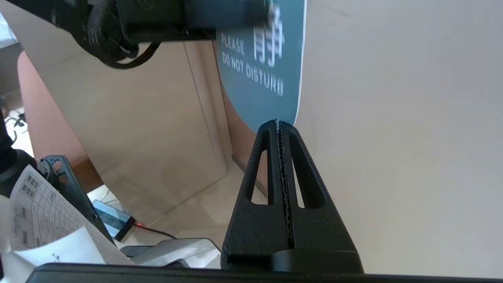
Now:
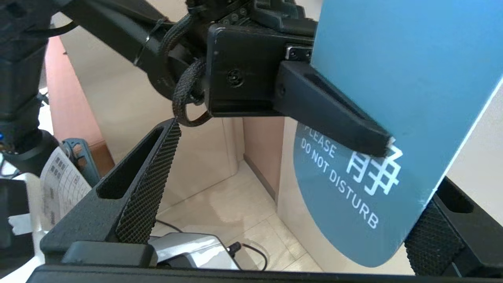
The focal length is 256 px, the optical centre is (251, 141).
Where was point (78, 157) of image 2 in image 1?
[59, 173]
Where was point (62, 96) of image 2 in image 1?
[39, 114]
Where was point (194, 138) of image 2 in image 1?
[178, 142]
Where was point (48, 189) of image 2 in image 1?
[19, 209]
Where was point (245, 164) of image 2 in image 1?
[233, 163]
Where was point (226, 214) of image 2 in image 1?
[220, 215]
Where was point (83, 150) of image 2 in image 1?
[63, 167]
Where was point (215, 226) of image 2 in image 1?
[209, 229]
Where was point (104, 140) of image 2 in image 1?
[86, 154]
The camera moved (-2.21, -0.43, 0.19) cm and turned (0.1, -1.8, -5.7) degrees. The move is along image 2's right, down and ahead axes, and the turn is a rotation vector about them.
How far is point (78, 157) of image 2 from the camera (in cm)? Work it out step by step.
In image 1: (59, 173)
Lens distortion: small
Without the rotation = (59, 173) rotated by (-0.1, 1.8, 5.7) degrees = (69, 154)
Shift in x = 69 - 78 = -9 px, too small to triangulate
Depth by eye: about 55.3 cm
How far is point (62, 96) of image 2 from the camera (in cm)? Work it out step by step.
In image 1: (39, 114)
Lens distortion: small
Without the rotation = (39, 114) rotated by (-0.1, 1.8, 5.7) degrees = (56, 95)
Shift in x = 56 - 62 = -6 px, too small to triangulate
Depth by eye: about 88.0 cm
